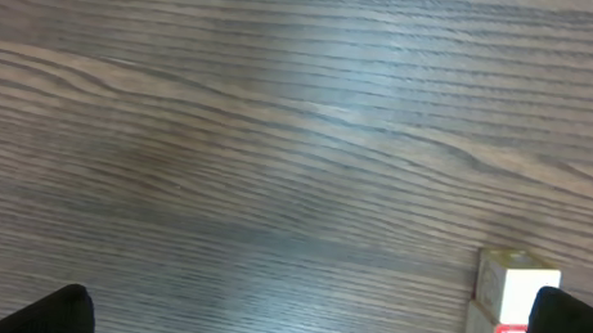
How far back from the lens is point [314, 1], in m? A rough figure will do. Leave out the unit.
0.21
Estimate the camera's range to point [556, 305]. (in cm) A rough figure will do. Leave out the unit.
8
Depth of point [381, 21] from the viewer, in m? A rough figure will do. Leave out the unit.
0.21
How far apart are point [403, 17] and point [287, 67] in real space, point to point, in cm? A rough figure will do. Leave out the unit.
7
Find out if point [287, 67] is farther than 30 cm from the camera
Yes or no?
No.
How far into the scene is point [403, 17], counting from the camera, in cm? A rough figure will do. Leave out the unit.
21
